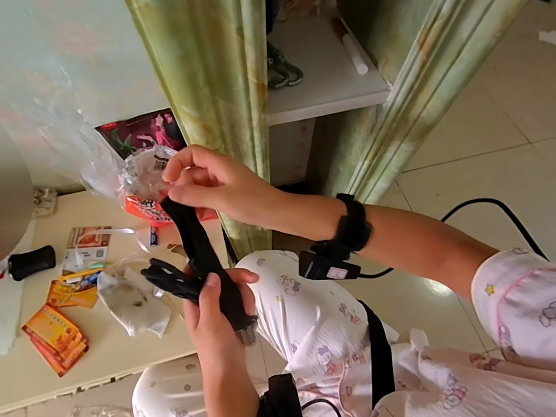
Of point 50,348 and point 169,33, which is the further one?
point 50,348

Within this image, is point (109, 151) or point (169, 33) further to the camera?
point (109, 151)

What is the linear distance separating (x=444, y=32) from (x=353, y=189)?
30.8 centimetres

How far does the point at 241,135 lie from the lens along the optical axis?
13.15 inches

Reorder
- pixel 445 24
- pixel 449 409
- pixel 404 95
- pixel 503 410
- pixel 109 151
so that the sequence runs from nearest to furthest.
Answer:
pixel 503 410 < pixel 449 409 < pixel 445 24 < pixel 404 95 < pixel 109 151

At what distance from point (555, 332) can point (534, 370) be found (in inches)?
1.73

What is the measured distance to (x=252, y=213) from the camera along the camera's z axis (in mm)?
264

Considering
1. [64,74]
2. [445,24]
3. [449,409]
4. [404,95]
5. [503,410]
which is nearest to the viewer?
[503,410]

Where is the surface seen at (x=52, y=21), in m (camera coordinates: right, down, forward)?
(-0.292, -0.241, 0.356)

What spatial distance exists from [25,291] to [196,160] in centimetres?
53.7

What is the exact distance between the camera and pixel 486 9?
0.868 feet

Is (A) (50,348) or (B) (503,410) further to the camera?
(A) (50,348)

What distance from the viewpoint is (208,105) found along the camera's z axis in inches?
10.81

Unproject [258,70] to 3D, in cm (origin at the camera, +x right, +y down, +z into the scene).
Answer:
(-1.8, -13.0, 26.0)

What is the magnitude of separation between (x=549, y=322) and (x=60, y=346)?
0.664 metres

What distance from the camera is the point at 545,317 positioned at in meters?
0.196

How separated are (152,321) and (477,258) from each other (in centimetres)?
51.6

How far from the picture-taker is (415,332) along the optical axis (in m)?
0.468

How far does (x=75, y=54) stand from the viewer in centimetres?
39.6

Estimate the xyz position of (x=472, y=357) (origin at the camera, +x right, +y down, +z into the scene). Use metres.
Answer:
(0.198, 0.152, 0.279)

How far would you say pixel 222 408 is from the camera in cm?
27.2

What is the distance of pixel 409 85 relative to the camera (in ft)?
1.087

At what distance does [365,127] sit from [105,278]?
535mm
